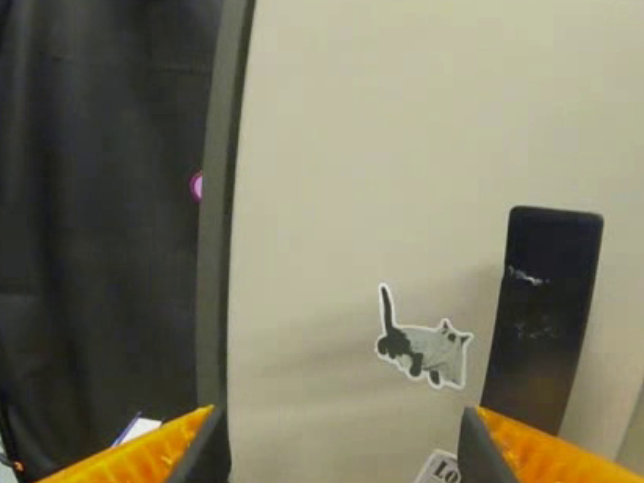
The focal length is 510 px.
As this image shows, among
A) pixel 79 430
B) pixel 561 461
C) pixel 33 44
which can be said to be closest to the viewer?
pixel 561 461

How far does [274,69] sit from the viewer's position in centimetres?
27.6

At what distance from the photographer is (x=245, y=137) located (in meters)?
0.296

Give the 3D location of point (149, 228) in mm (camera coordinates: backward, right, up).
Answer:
(-680, -245, 18)

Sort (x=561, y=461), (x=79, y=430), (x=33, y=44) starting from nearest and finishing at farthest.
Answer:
1. (x=561, y=461)
2. (x=33, y=44)
3. (x=79, y=430)

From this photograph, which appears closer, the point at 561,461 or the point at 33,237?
the point at 561,461

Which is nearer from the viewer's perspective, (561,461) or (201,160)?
(561,461)

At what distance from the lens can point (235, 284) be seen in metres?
0.307

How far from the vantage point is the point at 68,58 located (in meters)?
0.614

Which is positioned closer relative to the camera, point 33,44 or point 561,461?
point 561,461

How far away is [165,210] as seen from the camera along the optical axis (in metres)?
0.678

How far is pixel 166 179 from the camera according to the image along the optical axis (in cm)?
66.9

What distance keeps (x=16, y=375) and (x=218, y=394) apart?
0.560 m

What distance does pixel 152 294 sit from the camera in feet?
2.296

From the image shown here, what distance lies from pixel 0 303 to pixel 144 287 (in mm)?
235

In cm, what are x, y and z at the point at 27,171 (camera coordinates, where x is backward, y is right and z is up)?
(-62.6, -42.6, 10.3)

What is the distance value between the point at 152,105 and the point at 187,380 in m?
0.464

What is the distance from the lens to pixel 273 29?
276 millimetres

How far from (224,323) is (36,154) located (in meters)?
0.509

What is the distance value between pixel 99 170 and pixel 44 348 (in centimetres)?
32.7

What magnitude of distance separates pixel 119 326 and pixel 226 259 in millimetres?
485

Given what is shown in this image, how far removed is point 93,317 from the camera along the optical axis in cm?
69.7

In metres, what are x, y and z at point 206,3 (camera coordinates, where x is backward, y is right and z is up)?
(-0.618, -0.169, 0.374)
